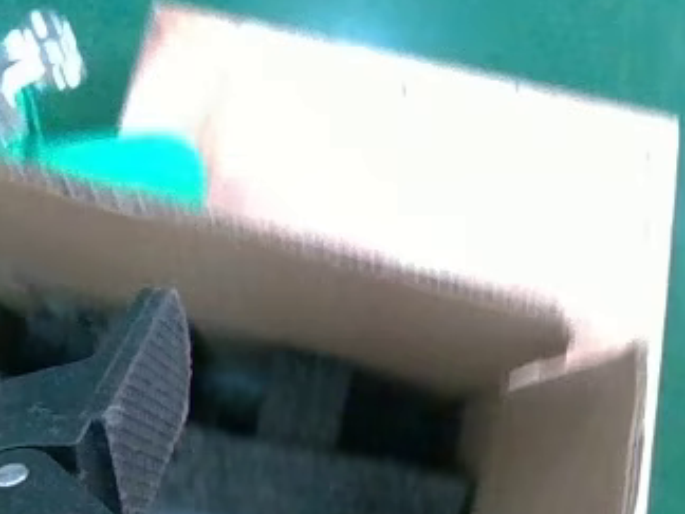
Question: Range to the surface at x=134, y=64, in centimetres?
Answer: About 45.7 cm

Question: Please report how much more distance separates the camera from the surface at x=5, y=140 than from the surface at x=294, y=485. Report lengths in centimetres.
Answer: About 6.1 cm

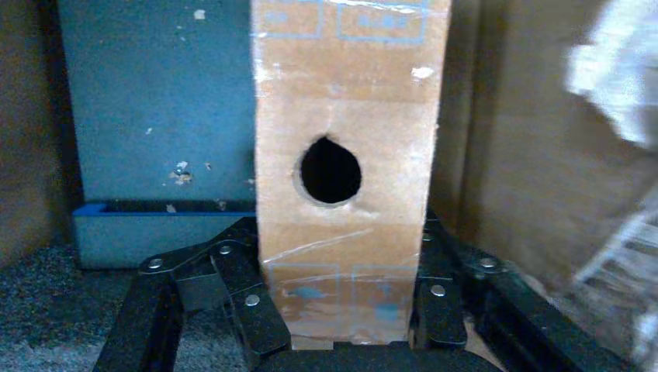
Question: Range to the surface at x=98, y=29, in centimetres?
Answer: About 18.4 cm

